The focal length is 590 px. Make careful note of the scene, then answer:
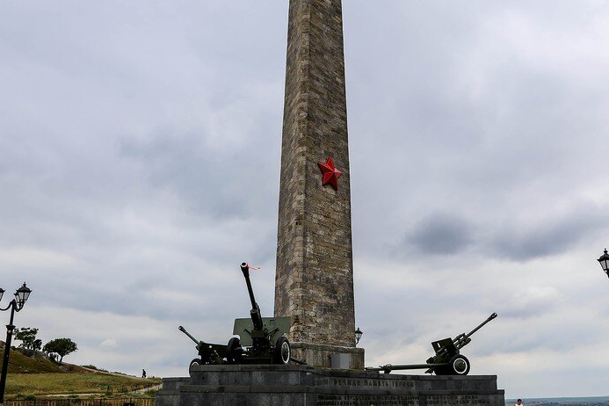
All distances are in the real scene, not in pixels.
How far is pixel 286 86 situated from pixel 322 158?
3871 mm

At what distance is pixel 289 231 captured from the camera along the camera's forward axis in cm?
1981

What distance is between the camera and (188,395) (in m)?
13.4

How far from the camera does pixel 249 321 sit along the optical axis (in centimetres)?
1603

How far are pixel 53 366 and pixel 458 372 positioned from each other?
6192 centimetres

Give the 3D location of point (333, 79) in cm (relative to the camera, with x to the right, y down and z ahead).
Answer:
(110, -467, 2201)

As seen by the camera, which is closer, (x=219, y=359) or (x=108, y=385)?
(x=219, y=359)

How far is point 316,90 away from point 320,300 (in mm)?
7476

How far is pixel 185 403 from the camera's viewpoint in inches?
528

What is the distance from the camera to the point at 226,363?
1471 centimetres

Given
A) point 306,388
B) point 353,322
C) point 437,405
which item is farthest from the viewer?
point 353,322

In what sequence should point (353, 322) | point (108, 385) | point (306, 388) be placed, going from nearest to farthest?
point (306, 388) → point (353, 322) → point (108, 385)

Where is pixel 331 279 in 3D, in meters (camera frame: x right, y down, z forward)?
(0.92, 2.54, 19.60)

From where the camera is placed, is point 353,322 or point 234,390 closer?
point 234,390

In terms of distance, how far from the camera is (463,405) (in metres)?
17.4

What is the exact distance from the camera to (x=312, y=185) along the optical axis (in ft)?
64.7

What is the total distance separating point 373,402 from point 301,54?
39.8 ft

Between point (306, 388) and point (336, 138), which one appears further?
point (336, 138)

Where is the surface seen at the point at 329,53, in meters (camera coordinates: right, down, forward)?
(0.98, -5.71, 22.17)

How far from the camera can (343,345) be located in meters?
19.6

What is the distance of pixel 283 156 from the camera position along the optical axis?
863 inches

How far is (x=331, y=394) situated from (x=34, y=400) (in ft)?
75.8

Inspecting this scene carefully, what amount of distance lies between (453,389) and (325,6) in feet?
47.5
